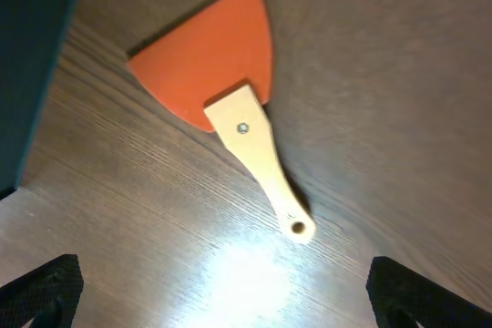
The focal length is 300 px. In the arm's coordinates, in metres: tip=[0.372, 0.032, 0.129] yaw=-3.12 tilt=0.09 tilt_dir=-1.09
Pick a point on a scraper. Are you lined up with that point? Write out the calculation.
Scraper: at (240, 118)
Going straight down, the gripper lands at: (232, 153)
Gap right in the image ≈ 0.006 m
Gap up in the image ≈ 0.025 m
Image right, in the arm's axes = (cos(yaw), sin(yaw)) = (cos(-3.12), sin(-3.12)) = (-1.000, -0.022)
Image up, in the arm's axes = (-sin(yaw), cos(yaw)) = (0.022, -1.000)
Move = gap right * image right + gap up * image up = 0.006 * (-1.000, -0.022) + 0.025 * (0.022, -1.000) = (-0.005, -0.025) m
Target = tip + move = (0.372, 0.032) + (-0.005, -0.025) = (0.367, 0.007) m
Distance to move = sqrt((-0.005)^2 + (-0.025)^2) = 0.025 m
Lined up (within 0.02 m)? 0.025 >= 0.02, so no
